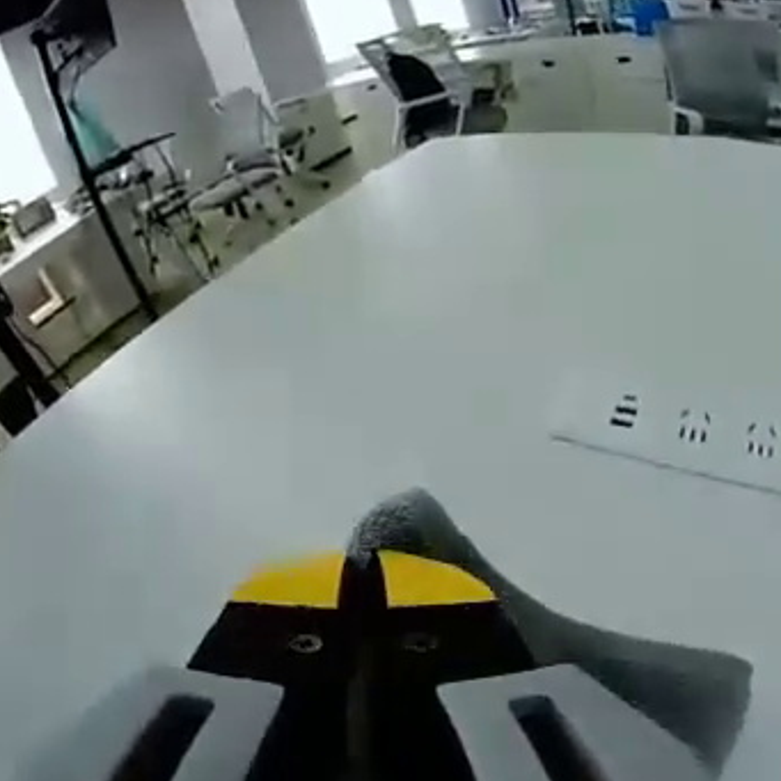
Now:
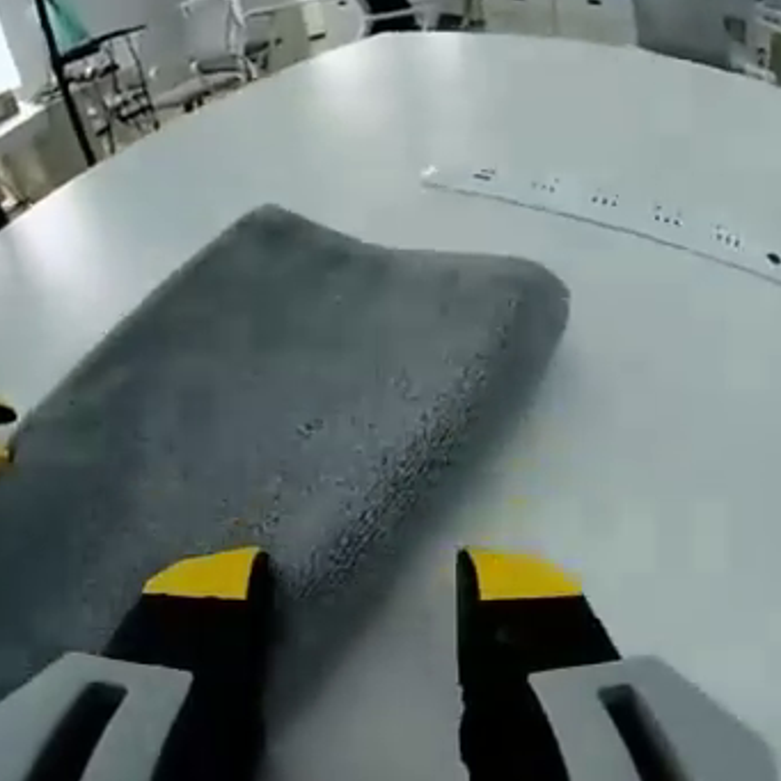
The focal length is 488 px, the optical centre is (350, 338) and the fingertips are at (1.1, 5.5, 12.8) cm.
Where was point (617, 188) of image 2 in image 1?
[766, 418]
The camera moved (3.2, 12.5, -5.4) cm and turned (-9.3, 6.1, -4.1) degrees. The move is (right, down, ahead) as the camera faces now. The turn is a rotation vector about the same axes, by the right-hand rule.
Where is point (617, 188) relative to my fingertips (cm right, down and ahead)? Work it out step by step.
In image 1: (766, 418)
Lens distortion: too large to triangulate
Estimated depth ≈ 27.5 cm
Right of the camera ≈ 17.6 cm
Down from the camera ≈ -9.8 cm
From the fingertips = (right, down, depth) - fingertips = (17.6, -9.8, 27.5) - (1.1, 5.5, 12.8) = (16.5, -15.3, 14.7) cm
Between the fingers? no
